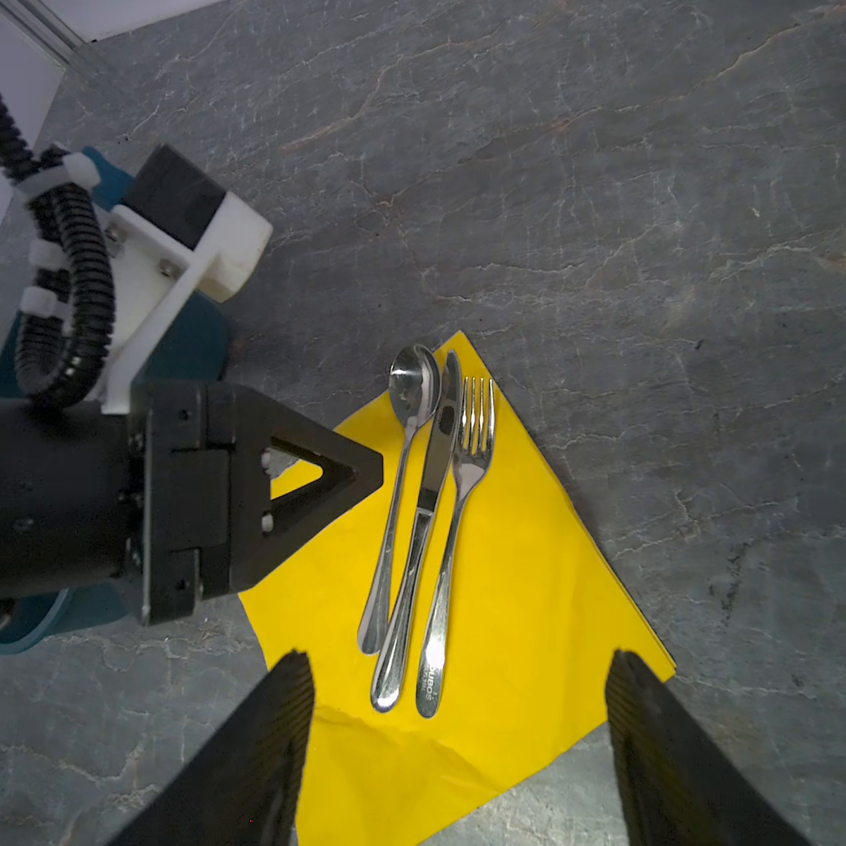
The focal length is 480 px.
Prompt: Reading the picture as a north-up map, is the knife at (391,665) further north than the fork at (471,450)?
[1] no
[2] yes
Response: [1] no

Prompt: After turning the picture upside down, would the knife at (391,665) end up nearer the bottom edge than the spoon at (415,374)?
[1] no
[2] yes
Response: [1] no

